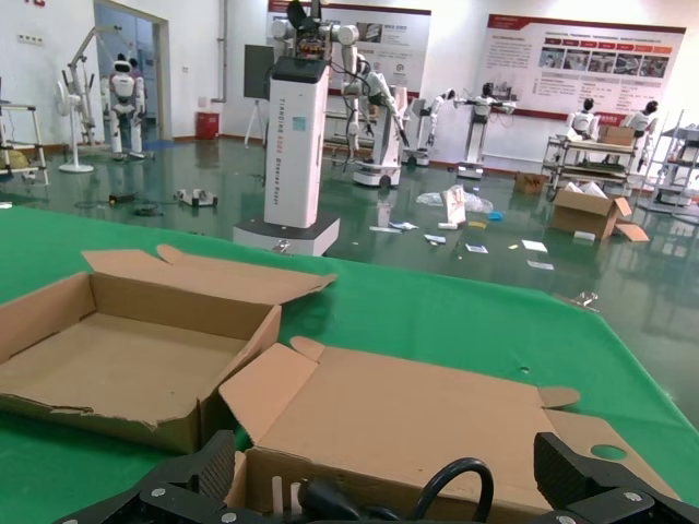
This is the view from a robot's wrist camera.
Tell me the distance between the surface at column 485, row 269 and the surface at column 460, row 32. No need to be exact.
I get 454 cm.
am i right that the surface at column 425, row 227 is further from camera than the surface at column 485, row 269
yes
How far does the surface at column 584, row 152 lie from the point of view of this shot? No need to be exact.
Close to 591 cm.
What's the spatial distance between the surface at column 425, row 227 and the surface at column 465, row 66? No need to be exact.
I get 354 cm.
